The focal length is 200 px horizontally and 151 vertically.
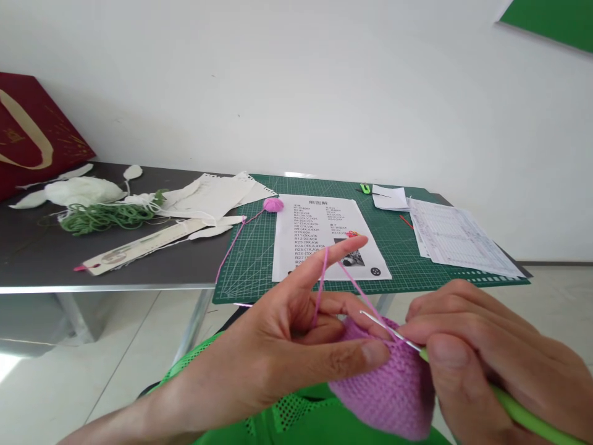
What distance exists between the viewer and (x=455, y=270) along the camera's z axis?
360mm

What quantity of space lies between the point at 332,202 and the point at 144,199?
38.7 cm

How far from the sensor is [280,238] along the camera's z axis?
0.387m

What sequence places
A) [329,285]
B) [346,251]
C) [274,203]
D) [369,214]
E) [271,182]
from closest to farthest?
[346,251]
[329,285]
[274,203]
[369,214]
[271,182]

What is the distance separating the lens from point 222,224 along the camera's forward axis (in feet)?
1.278

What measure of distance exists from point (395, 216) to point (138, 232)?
0.552 m

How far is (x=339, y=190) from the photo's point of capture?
1.847 ft

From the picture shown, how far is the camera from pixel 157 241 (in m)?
0.352

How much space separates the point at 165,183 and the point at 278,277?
395 millimetres

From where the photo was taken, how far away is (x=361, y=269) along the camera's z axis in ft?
1.135

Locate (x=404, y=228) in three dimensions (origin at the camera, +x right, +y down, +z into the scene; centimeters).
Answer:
(26.4, 1.9, 45.3)

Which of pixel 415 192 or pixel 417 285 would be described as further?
pixel 415 192

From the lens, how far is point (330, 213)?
465 mm

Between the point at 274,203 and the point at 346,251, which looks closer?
the point at 346,251

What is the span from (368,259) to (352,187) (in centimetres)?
32.9

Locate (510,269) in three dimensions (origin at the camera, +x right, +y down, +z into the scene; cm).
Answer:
(46.1, 13.5, 37.4)

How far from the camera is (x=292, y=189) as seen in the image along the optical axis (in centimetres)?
53.8

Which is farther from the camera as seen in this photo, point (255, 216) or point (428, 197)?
point (428, 197)

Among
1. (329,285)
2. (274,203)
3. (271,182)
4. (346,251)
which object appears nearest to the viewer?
(346,251)

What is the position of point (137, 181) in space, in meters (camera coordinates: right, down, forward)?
(-0.361, -0.126, 0.489)

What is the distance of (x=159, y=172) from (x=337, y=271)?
0.523 metres

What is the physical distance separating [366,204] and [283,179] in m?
0.255

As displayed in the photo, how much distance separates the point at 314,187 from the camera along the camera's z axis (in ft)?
1.844
